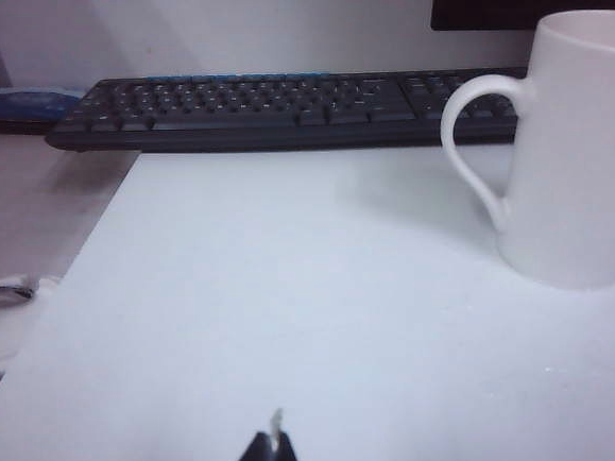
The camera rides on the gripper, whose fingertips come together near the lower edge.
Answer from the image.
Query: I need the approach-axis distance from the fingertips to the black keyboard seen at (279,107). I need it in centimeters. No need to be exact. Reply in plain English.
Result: In the gripper's forward direction, the gap from the tips to the black keyboard seen at (279,107) measures 35 centimeters.
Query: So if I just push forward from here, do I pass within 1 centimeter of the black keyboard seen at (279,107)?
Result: no
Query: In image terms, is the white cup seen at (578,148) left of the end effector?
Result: no
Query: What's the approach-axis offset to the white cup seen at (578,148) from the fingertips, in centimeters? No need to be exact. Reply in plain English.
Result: Only counting the approach direction, the white cup seen at (578,148) is forward of the fingertip plane by 15 centimeters.
